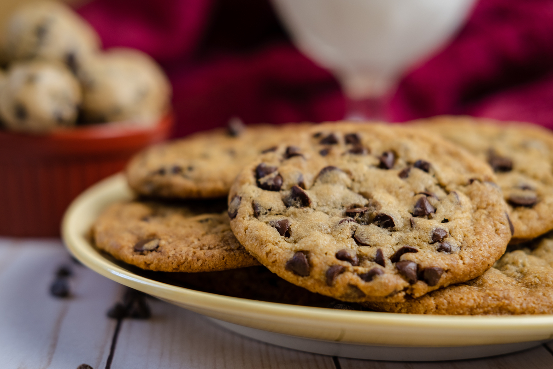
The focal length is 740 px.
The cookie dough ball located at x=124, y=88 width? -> 3.7 centimeters
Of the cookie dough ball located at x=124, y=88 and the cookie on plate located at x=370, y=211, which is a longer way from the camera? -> The cookie dough ball
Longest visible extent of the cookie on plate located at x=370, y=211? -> 8.1 centimeters
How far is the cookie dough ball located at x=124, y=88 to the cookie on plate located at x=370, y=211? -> 13.7 centimeters
